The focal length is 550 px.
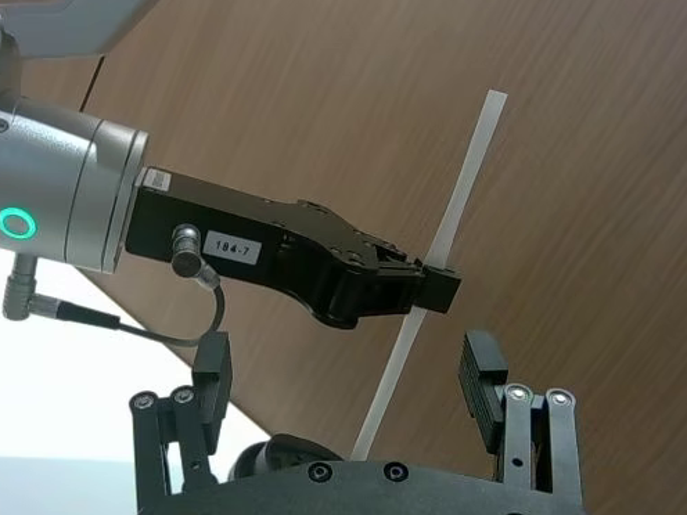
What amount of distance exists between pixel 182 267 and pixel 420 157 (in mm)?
375

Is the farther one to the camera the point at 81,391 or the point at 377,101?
the point at 377,101

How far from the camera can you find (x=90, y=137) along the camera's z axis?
7.46 inches

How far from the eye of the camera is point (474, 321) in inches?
19.42

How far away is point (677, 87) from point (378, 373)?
0.330 m

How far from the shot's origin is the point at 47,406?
401mm

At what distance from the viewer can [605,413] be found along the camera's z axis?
45.0 centimetres

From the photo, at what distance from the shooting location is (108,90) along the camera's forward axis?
69.0 centimetres

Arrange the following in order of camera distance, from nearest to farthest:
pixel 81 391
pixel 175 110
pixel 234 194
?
pixel 234 194 < pixel 81 391 < pixel 175 110

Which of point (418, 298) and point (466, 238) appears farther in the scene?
point (466, 238)

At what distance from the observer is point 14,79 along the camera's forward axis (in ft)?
0.616

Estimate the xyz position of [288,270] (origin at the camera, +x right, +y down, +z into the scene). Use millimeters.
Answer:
(-22, 5, 217)

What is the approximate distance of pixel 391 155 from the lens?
21.05 inches

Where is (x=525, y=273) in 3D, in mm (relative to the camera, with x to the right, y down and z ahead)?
(157, 14, 479)

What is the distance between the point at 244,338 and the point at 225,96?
0.281 meters

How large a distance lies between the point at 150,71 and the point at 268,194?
0.781 feet

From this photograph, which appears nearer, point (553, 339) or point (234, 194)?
point (234, 194)

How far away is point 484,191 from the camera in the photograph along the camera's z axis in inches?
19.55

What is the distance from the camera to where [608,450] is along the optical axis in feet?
1.470

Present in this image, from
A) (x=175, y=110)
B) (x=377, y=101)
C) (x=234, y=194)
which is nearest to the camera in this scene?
(x=234, y=194)

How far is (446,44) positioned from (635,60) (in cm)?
15.8

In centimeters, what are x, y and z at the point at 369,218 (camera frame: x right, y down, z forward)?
(2.4, -3.9, 54.0)

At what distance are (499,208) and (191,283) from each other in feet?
1.009
